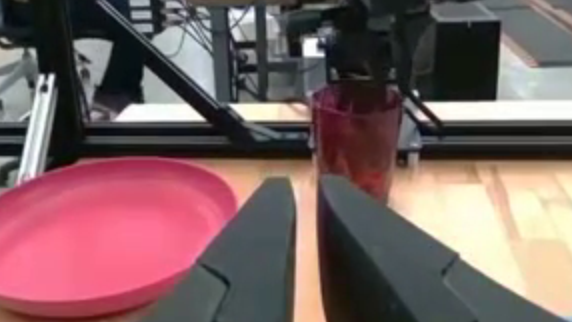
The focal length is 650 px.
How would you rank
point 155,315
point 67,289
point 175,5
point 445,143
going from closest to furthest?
point 155,315 → point 67,289 → point 445,143 → point 175,5

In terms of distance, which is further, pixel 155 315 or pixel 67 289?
pixel 67 289

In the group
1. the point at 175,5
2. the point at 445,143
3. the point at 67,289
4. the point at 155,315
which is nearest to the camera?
the point at 155,315

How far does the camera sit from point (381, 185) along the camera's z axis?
610 millimetres

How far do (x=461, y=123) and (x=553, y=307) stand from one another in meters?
0.324

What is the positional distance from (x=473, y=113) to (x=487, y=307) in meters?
0.787

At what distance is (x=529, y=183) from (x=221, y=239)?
0.645 m

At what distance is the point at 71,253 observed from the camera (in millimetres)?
577

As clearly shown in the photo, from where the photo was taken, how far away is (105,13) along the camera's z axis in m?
0.705

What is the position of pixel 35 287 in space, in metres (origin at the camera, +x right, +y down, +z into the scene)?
(-0.206, 0.103, 0.531)

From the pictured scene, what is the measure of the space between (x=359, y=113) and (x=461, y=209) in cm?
13.5

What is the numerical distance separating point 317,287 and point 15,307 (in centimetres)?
23.2

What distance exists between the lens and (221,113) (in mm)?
756

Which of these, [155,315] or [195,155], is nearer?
[155,315]

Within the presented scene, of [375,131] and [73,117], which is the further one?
[73,117]

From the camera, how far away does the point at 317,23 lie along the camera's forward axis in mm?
545

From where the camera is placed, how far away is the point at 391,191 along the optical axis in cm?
66.5

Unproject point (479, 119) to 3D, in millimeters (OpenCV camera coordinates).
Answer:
(230, -52, 788)

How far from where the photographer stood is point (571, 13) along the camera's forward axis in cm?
420.5

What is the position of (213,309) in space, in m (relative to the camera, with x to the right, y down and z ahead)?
(-0.007, 0.014, 0.064)

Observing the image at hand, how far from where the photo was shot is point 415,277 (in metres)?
0.072

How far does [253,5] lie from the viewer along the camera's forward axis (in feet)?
6.176

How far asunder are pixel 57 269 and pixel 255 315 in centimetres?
53.4
